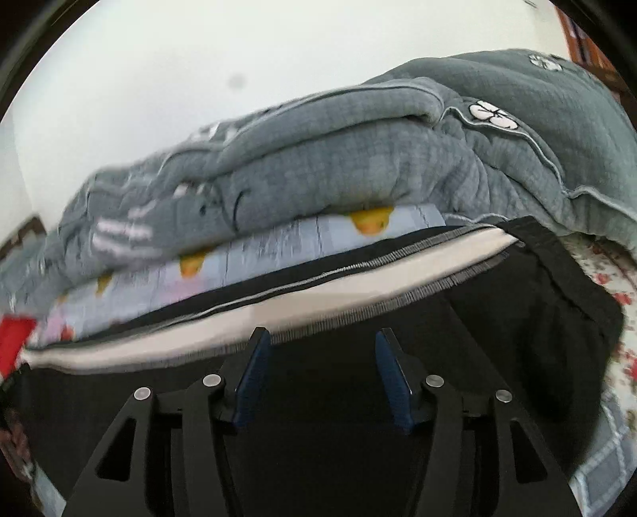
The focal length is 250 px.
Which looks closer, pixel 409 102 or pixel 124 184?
pixel 409 102

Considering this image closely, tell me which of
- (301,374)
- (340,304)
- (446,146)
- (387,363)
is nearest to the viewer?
(387,363)

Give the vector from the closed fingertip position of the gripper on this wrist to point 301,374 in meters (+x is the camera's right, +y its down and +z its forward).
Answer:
(-0.016, 0.038, 0.035)

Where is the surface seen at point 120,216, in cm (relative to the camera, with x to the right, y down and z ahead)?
(-32.5, -8.7, 28.8)

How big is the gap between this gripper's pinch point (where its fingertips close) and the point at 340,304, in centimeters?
6.8

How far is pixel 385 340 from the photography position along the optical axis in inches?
4.66

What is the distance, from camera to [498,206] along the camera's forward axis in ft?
0.735

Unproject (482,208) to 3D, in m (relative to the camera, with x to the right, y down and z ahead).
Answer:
(0.182, -0.071, 0.231)

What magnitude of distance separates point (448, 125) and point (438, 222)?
127 millimetres

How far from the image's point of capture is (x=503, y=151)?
0.212 m

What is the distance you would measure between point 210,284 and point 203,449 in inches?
10.20

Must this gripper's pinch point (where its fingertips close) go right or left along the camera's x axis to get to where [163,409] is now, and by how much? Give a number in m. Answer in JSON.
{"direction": "left", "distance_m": 0.058}

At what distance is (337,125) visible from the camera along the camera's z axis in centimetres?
21.9

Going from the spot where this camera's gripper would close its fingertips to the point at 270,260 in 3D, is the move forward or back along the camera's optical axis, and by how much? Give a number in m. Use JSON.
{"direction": "forward", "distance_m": 0.160}

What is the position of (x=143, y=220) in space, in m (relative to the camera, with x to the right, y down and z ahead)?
(-0.252, -0.070, 0.272)

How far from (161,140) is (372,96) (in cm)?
57.8

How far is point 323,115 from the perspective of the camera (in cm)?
21.6

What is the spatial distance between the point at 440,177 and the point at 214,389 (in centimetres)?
28.2

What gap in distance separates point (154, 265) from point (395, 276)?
0.342 m

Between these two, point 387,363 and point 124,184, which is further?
point 124,184

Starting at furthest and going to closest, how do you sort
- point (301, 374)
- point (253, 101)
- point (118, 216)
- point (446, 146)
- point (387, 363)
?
point (253, 101) → point (118, 216) → point (446, 146) → point (301, 374) → point (387, 363)

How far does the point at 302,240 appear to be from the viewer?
292 millimetres

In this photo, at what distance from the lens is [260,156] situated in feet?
0.805

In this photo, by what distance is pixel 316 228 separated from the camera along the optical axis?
0.294 m

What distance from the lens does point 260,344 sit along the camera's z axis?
0.116 meters

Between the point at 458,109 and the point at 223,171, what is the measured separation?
0.322m

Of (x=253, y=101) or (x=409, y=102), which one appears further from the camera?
(x=253, y=101)
